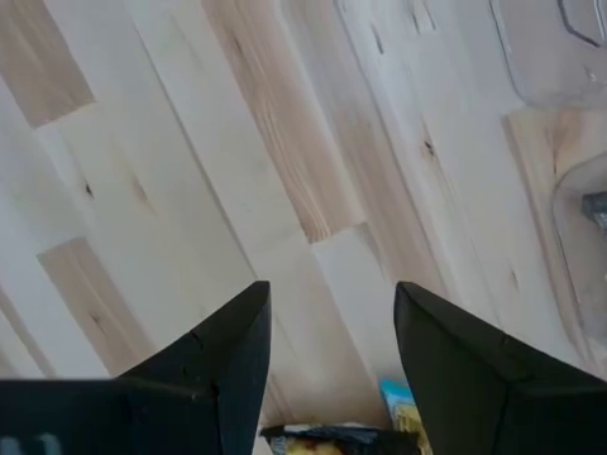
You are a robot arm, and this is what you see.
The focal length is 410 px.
| camera range to the spot at pixel x=374, y=325 | 31.0 centimetres |
| sensor-to-spot at pixel x=44, y=268 distance | 28.0 centimetres |
| measured distance the spot at pixel x=30, y=30 to the spot at pixel x=374, y=325 | 30.3 centimetres |
| depth reading for the spot at pixel x=29, y=271 | 28.0 centimetres |
| range to the spot at pixel x=491, y=49 | 27.1 centimetres |
| depth at the spot at pixel x=350, y=339 | 31.1 centimetres |
| camera depth of the spot at pixel x=30, y=30 | 24.7 centimetres |
